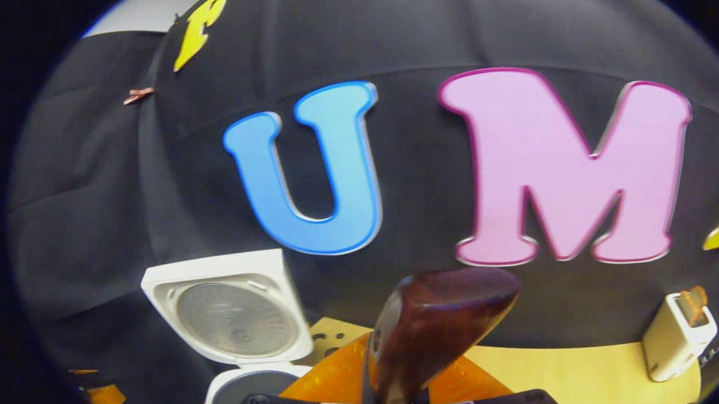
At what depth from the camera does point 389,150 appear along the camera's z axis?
328 mm

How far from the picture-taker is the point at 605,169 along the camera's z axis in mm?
211

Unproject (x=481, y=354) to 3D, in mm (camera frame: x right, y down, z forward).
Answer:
(264, 383, 441)

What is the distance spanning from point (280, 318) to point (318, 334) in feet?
1.282

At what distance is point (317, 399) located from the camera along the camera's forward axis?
6.9 centimetres

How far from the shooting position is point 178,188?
0.501 metres

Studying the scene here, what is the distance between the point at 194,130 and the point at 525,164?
1.844 ft

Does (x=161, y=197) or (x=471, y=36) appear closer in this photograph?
(x=471, y=36)

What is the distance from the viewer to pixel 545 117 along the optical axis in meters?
0.225

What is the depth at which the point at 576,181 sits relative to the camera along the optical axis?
23.7cm

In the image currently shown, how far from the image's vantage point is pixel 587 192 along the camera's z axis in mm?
234

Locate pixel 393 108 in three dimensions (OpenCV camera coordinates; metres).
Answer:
(0.040, -0.131, 0.302)

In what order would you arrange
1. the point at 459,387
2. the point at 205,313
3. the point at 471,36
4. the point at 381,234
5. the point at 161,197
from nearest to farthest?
the point at 459,387
the point at 471,36
the point at 205,313
the point at 381,234
the point at 161,197

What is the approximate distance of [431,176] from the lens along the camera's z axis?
0.321 meters

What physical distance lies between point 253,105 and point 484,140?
0.330 m

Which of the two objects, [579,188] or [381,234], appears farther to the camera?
[381,234]

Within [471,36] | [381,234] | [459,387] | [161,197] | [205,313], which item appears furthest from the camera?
[161,197]

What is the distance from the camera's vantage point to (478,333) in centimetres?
5.9

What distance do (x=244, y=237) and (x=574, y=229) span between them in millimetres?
549

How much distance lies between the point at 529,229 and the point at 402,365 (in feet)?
1.021

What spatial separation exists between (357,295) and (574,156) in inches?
19.03

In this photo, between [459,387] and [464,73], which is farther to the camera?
[464,73]

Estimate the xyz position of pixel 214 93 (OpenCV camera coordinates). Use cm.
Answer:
(-26.2, -22.2, 37.9)
